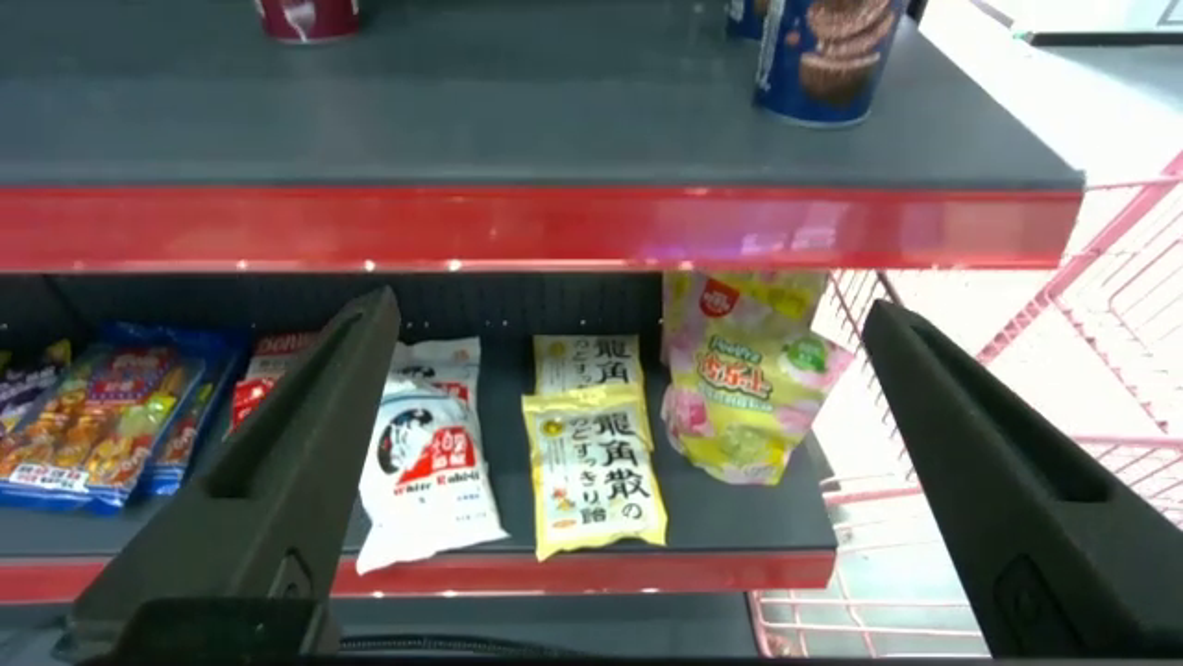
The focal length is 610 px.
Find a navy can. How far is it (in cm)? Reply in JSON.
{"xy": [827, 39], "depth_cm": 30.6}
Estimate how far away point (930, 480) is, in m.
0.104
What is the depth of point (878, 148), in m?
0.316
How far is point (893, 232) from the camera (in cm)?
30.4
